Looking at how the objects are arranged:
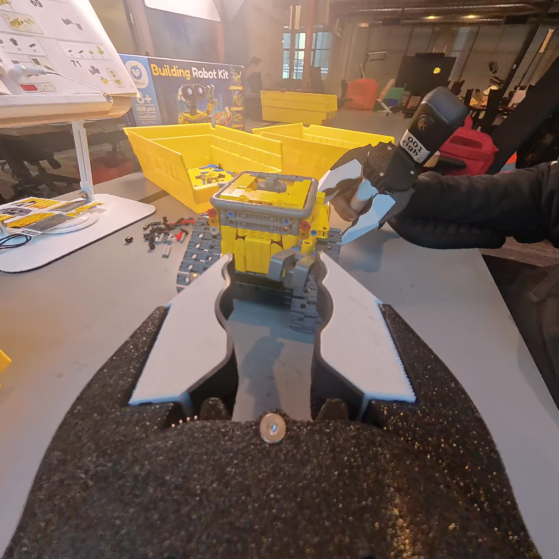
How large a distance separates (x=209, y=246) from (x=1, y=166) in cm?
256.3

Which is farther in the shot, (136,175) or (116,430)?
(136,175)

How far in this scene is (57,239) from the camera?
13.36 inches

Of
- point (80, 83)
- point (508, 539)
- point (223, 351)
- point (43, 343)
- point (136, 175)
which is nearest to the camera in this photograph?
point (508, 539)

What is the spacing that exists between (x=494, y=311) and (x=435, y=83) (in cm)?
563.9

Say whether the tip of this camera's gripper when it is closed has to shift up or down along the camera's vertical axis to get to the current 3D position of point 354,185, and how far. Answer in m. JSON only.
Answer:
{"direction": "up", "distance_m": 0.121}

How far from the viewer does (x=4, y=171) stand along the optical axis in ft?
6.029

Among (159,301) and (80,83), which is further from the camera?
(80,83)

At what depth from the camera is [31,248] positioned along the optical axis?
31.9 centimetres

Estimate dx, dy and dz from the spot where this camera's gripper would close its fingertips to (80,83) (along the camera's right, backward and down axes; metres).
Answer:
(-0.258, -0.151, -0.239)

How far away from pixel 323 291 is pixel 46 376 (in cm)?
23.8

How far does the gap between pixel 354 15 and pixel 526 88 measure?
3.172 metres

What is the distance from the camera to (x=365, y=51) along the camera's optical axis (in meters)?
4.513

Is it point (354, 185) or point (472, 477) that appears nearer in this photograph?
point (472, 477)

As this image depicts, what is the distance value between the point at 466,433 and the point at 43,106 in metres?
0.449

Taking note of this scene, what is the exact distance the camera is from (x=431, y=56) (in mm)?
4174

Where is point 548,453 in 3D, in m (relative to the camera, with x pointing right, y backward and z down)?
(0.188, -0.164, 0.122)

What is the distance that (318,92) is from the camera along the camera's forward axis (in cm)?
262.7

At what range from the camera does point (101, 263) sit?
1.006ft

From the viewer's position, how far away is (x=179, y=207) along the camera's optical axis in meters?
0.452

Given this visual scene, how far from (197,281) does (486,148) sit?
1183 mm

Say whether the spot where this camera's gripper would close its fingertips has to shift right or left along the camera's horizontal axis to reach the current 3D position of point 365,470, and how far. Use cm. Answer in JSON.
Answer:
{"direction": "right", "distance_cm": 1.7}

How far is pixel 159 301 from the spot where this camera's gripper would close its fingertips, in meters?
0.175

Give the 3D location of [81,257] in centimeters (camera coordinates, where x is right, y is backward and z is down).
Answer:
(-26.7, -31.6, -3.0)

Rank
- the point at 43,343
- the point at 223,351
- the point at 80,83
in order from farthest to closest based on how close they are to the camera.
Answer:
the point at 80,83 > the point at 43,343 > the point at 223,351

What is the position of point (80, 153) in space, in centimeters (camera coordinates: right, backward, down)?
(-32.1, -37.8, -20.3)

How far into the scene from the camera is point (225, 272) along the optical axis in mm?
114
